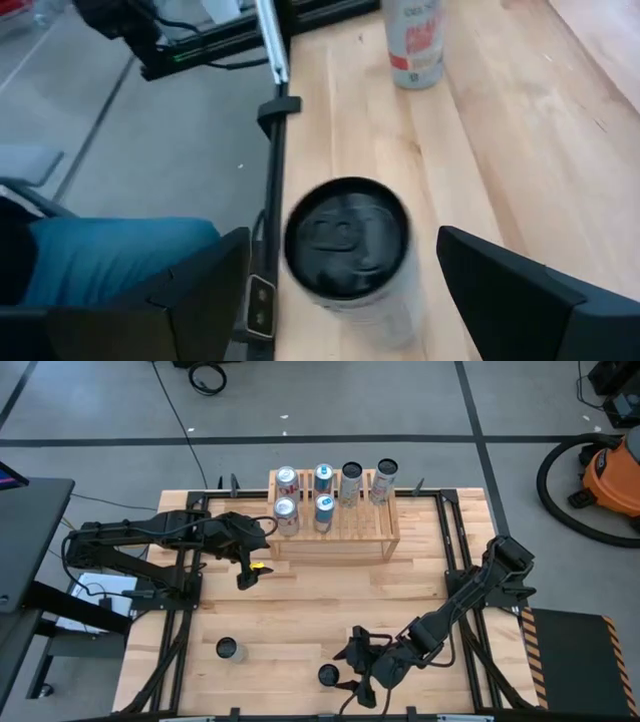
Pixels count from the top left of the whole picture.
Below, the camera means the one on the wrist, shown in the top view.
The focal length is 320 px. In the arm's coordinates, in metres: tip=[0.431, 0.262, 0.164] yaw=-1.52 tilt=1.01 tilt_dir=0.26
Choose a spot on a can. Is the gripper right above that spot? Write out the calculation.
Can: pixel (347, 246)
Where the gripper would land: (360, 257)
Error right in the image ≈ -0.005 m
Error up in the image ≈ 0.005 m
Image right, in the arm's axes = (cos(yaw), sin(yaw)) = (cos(-1.52), sin(-1.52)) = (0.051, -0.999)
Image up, in the arm's axes = (-sin(yaw), cos(yaw)) = (0.999, 0.051)
Move = error right · image right + error up · image up = -0.005 · (0.051, -0.999) + 0.005 · (0.999, 0.051) = (0.005, 0.005) m
Target = tip + move = (0.431, 0.262) + (0.005, 0.005) = (0.436, 0.267) m
Distance to move = √(0.005² + 0.005²) = 0.007 m
Lined up (within 0.02 m)? 0.007 < 0.02, so yes
